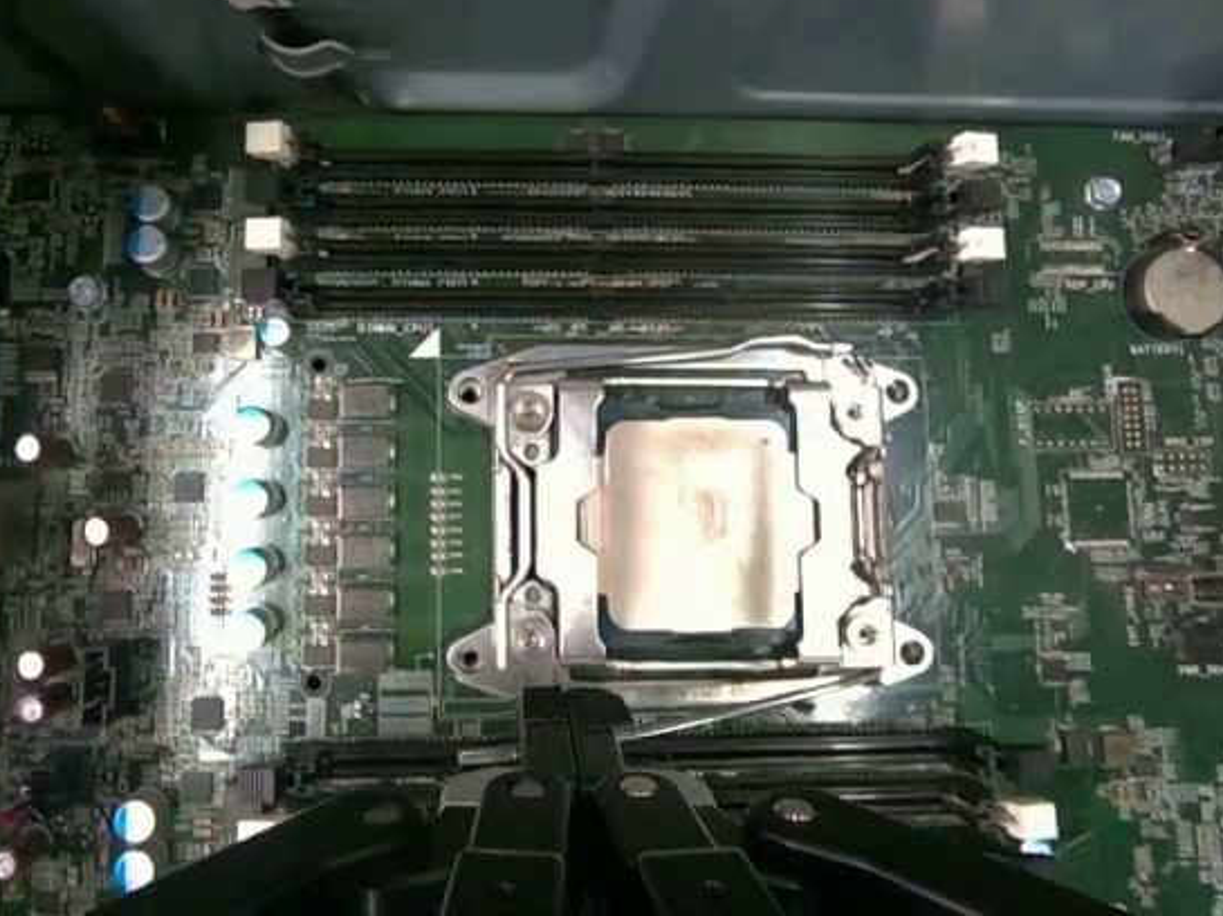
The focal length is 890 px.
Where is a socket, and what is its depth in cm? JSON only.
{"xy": [674, 362], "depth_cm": 19.3}
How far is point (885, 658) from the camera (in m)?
0.184
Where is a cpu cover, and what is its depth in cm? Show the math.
Pixel: (573, 515)
Edge pixels: (494, 543), (882, 527)
Apparent span = sqrt((882 - 494)**2 + (543 - 527)**2) = 388 px
Real span ~ 8.2 cm
Depth = focal length * real span / apparent span = 890 * 8.2 / 388 = 18.8 cm
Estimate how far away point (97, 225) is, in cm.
19.2
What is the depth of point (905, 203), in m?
0.197
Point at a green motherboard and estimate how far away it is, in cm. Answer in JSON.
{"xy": [1055, 515], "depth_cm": 19.5}
